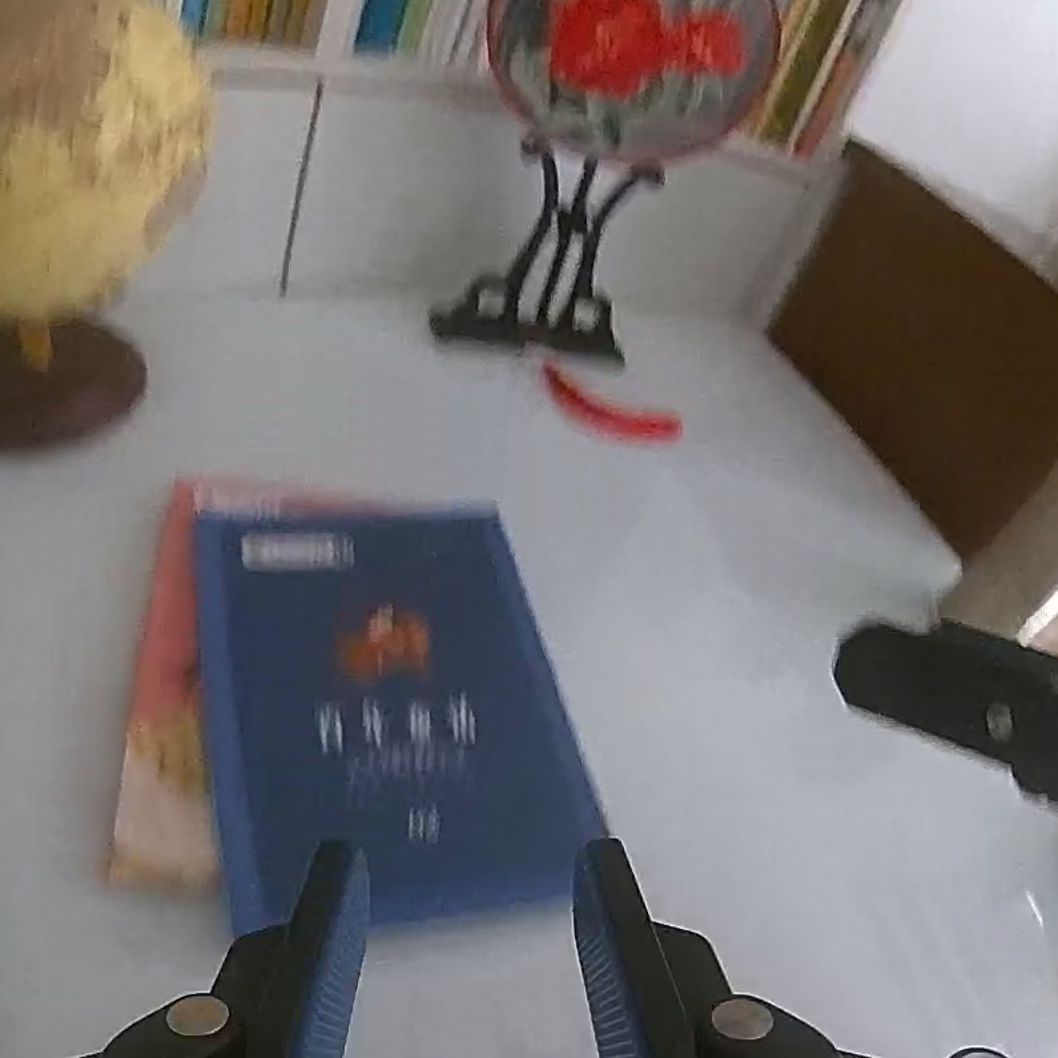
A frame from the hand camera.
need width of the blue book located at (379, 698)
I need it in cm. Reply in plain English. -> About 16.2 cm.
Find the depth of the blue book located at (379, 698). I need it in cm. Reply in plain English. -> About 35.7 cm.
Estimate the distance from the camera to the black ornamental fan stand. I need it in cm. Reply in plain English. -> The black ornamental fan stand sits about 60.3 cm away.
